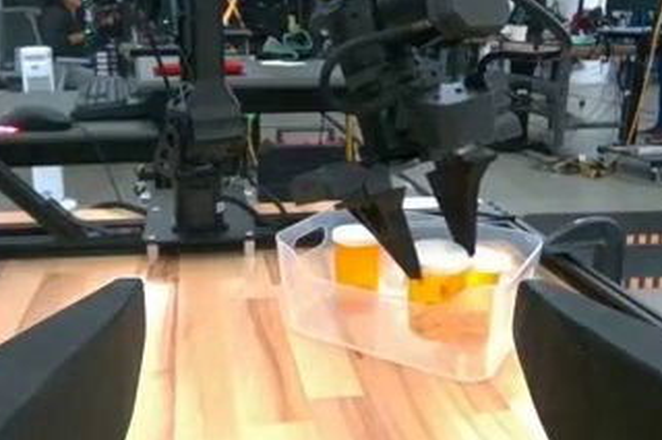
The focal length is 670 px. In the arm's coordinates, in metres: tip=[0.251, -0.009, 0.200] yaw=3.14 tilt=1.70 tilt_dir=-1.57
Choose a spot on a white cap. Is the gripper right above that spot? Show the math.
White cap: pixel (441, 257)
Where the gripper would land: below the image
Error right in the image ~ 0.118 m
Error up in the image ~ 0.394 m
Image right, in the arm's axes = (cos(yaw), sin(yaw)) = (cos(3.14), sin(3.14)) = (-1.000, 0.002)
Image up, in the arm's axes = (-sin(yaw), cos(yaw)) = (-0.002, -1.000)
Move = error right * image right + error up * image up = 0.118 * (-1.000, 0.002) + 0.394 * (-0.002, -1.000) = (-0.119, -0.394) m
Goal = tip + move = (0.251, -0.009) + (-0.119, -0.394) = (0.132, -0.403) m
Distance to move = sqrt((-0.119)**2 + (-0.394)**2) = 0.412 m
Lined up (within 0.02 m)? 0.412 >= 0.02, so no
